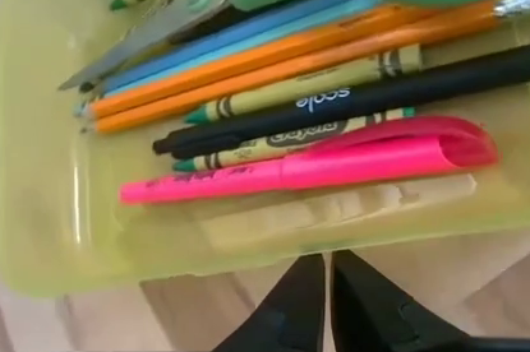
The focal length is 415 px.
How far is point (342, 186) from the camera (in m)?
0.13
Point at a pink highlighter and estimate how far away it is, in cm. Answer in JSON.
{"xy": [300, 166], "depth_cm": 12.8}
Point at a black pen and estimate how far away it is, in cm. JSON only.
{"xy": [378, 97], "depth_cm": 12.0}
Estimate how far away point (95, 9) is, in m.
0.20
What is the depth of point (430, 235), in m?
0.12
